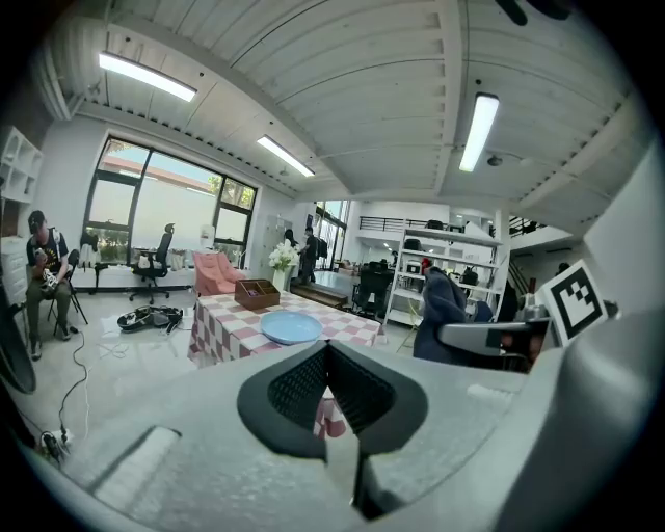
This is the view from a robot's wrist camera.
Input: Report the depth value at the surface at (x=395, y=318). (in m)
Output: 2.819
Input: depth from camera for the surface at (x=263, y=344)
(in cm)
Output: 47.0
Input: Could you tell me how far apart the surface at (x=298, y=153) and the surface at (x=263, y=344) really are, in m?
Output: 3.095
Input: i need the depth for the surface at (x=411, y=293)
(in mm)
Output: 2770
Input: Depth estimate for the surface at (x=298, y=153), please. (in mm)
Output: 2511
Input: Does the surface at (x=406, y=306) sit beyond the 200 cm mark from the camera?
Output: Yes
